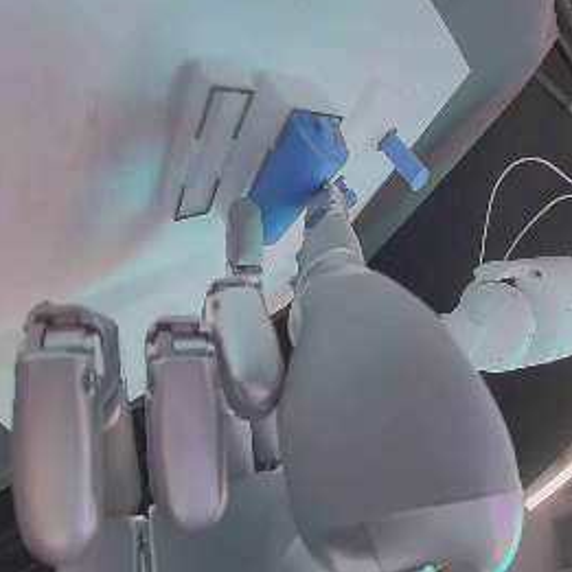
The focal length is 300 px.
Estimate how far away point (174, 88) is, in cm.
8.4
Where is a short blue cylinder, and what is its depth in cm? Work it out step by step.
Position in the image: (399, 156)
Opposite edges: (383, 136), (423, 183)
Size in the image = sqrt((423 - 383)**2 + (183 - 136)**2) = 62 px
Actual size ~ 4.2 cm
Distance from the camera = focal length * actual size / size in the image = 300 * 4.2 / 62 = 20.3 cm
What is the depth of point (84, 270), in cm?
11.3
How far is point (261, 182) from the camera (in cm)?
12.7
